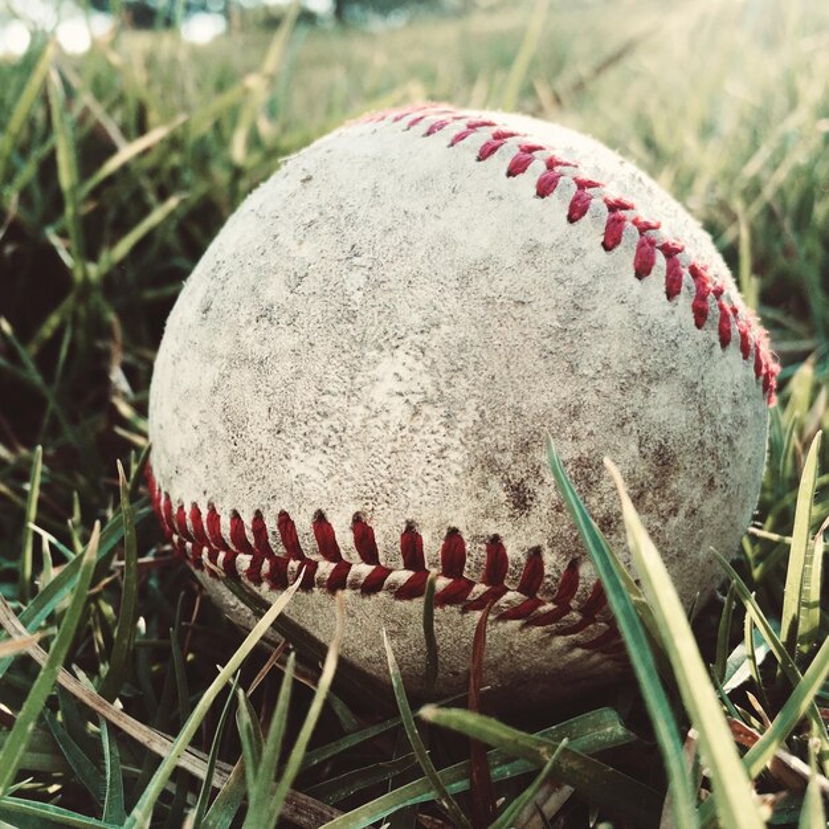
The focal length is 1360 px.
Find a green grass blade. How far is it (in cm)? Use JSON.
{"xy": [632, 646], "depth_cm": 13.2}
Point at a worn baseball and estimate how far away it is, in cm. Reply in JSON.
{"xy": [457, 396], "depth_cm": 15.6}
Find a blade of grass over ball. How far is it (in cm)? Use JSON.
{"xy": [201, 710], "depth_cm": 14.2}
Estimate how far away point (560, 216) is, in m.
0.16
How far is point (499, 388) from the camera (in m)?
0.16
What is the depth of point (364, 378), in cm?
15.8
